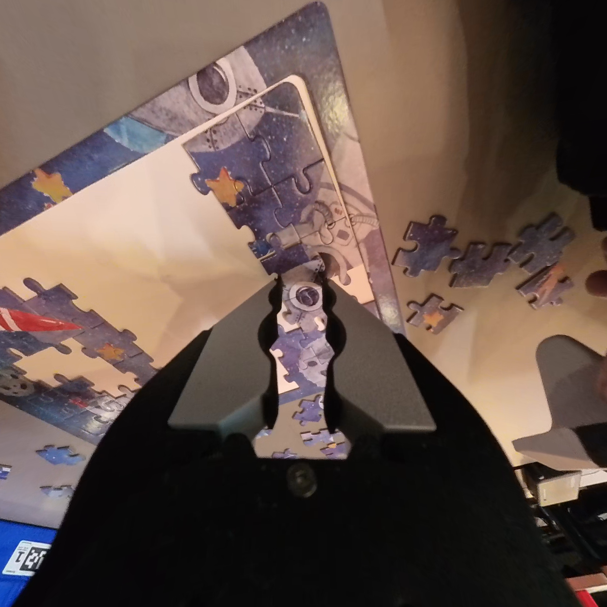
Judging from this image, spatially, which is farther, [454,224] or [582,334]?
[582,334]

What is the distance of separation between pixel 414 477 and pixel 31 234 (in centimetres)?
19.2

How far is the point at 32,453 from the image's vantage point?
0.244m

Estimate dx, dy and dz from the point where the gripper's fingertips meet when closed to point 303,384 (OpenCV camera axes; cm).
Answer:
(0.0, 8.4, 6.6)

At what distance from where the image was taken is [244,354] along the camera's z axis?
0.275 feet

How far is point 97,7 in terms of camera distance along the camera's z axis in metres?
0.089

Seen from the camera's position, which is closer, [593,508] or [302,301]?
[302,301]

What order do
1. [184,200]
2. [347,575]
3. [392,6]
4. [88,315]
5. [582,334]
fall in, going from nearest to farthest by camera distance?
[347,575], [392,6], [184,200], [88,315], [582,334]

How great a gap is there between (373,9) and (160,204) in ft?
0.390

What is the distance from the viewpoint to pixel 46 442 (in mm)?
235

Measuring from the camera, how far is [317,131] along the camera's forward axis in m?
0.115

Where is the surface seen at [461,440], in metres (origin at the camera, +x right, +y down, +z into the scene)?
(0.037, 0.032, 0.060)

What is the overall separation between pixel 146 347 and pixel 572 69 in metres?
0.248

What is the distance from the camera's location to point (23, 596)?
40mm

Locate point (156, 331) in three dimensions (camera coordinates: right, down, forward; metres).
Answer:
(-0.100, 0.019, 0.173)

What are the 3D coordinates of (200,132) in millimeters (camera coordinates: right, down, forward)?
(-45, -75, 112)

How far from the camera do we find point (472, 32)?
0.100 metres

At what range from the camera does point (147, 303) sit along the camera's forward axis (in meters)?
0.159

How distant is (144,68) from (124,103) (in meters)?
0.016

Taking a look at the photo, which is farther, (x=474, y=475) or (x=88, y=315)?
(x=88, y=315)

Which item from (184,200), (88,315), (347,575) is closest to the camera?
(347,575)

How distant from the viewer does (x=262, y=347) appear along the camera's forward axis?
94 millimetres

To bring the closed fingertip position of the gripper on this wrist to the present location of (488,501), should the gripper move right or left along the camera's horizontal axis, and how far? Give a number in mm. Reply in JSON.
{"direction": "right", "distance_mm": 36}

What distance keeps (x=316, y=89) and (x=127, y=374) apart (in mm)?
218

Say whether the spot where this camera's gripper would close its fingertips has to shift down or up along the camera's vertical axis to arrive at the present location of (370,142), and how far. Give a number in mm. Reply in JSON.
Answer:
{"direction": "up", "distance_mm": 61}

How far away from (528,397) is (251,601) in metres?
0.332

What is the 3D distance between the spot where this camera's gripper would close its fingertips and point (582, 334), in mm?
242
